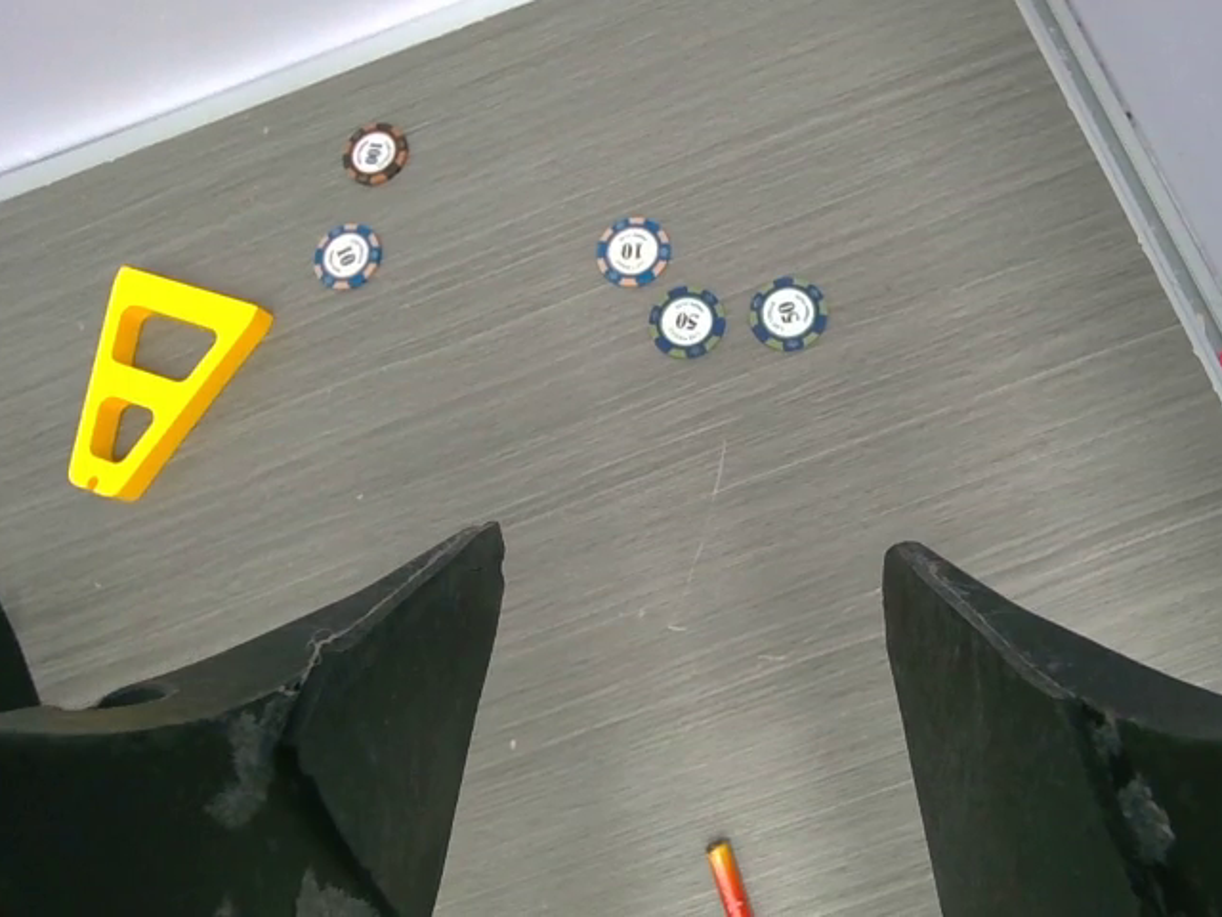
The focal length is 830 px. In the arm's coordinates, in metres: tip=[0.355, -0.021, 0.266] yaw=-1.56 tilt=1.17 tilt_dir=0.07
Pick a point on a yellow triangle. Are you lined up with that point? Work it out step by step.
Yellow triangle: at (161, 375)
Where the gripper would land if lowered straight down: (780, 644)
Gap right in the image ≈ -0.348 m
Gap up in the image ≈ 0.151 m
Image right, in the arm's axes = (cos(yaw), sin(yaw)) = (cos(-1.56), sin(-1.56)) = (0.011, -1.000)
Image up, in the arm's axes = (-sin(yaw), cos(yaw)) = (1.000, 0.011)
Move = gap right * image right + gap up * image up = -0.348 * (0.011, -1.000) + 0.151 * (1.000, 0.011) = (0.147, 0.350) m
New position = tip + move = (0.355, -0.021) + (0.147, 0.350) = (0.502, 0.329) m
Distance to move = sqrt(0.147^2 + 0.350^2) = 0.380 m
Lined up (within 0.02 m)? 0.380 >= 0.02, so no
